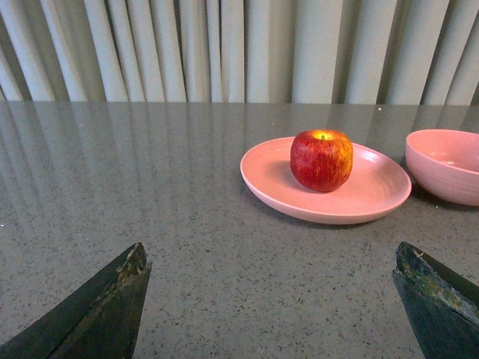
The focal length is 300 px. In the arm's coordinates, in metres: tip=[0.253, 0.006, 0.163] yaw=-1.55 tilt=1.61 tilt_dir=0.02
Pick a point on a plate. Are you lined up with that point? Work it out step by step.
Plate: pixel (373, 198)
Where the gripper would land if it went straight down: below the picture
Gap right in the picture: about 0.146 m
Gap up in the picture: about 0.210 m
Picture right, in the arm's axes = (cos(yaw), sin(yaw)) = (cos(-1.55), sin(-1.55)) = (0.021, -1.000)
Picture up, in the arm's axes = (-sin(yaw), cos(yaw)) = (1.000, 0.021)
Move = gap right * picture right + gap up * picture up = 0.146 * (0.021, -1.000) + 0.210 * (1.000, 0.021) = (0.213, -0.142) m
Target = tip + move = (0.253, 0.006) + (0.213, -0.142) = (0.466, -0.136) m
Length of the move = sqrt(0.213^2 + (-0.142)^2) = 0.256 m
Lined up (within 0.02 m)? 0.256 >= 0.02, so no
